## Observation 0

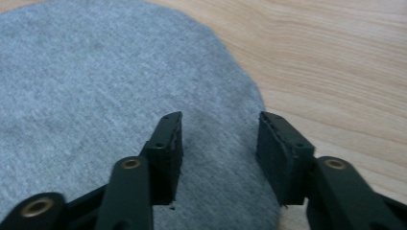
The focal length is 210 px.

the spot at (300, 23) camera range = 5.5 inches.
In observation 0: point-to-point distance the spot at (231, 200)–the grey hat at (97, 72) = 4.3 inches.
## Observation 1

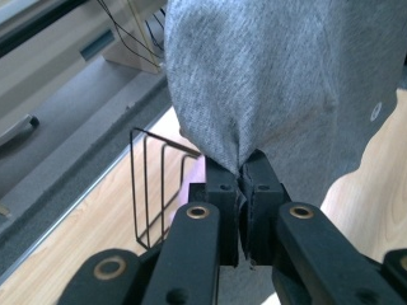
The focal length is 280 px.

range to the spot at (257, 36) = 3.6 inches.
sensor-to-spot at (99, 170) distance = 54.5 inches.
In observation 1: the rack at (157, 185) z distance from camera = 19.8 inches.
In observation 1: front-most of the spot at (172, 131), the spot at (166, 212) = The spot at (166, 212).
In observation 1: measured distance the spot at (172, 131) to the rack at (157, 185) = 5.1 inches.
